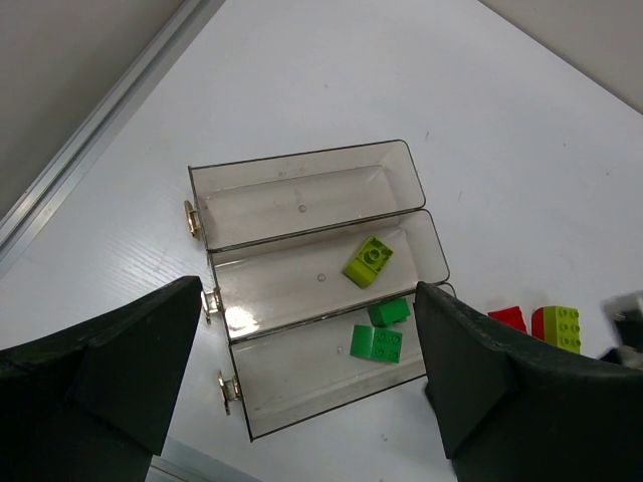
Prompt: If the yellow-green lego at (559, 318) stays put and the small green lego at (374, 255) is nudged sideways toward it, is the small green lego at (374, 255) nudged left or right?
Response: right

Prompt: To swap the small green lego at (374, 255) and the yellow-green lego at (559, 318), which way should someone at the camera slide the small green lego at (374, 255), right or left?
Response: right

